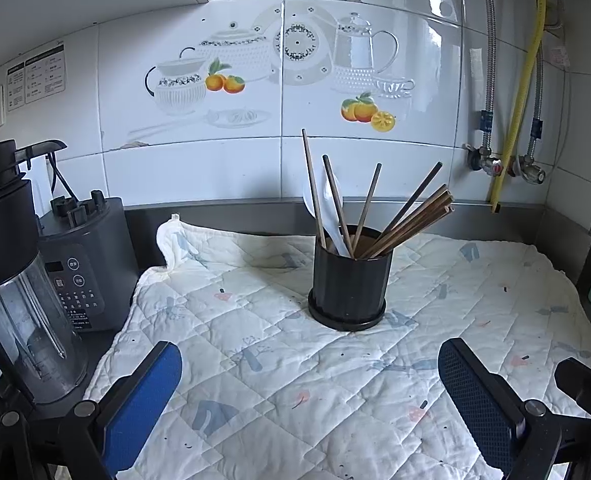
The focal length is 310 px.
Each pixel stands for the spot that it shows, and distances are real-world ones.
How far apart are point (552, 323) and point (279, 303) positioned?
465 mm

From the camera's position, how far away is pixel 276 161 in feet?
1.73

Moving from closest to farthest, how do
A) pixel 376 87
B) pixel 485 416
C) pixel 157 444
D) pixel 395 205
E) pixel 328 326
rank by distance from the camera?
pixel 485 416, pixel 157 444, pixel 328 326, pixel 376 87, pixel 395 205

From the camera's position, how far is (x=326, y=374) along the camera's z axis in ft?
1.10

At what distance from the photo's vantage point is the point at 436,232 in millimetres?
579

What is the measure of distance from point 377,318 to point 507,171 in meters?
0.46

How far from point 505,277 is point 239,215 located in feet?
1.71

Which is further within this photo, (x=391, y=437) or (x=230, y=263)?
(x=230, y=263)

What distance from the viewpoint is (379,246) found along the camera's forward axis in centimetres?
37.3

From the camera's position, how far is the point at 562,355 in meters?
0.31

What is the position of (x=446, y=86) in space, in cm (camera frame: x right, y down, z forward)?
(27.8, -29.2, 48.2)

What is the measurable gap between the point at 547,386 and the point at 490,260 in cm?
32.9

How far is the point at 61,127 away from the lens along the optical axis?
440mm

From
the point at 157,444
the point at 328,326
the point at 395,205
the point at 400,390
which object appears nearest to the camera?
the point at 157,444

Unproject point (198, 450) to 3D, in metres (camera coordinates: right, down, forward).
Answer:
(-0.095, 0.201, 0.238)

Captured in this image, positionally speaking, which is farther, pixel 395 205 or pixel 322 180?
pixel 395 205

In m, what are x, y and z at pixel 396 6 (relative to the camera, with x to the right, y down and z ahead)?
(0.172, -0.415, 0.412)

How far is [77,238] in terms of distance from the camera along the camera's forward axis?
322mm

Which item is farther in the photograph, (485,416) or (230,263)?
(230,263)

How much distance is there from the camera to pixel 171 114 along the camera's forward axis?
468mm

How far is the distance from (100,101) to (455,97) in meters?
0.65

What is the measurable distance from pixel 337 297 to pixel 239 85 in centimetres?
36.6

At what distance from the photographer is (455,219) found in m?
0.57
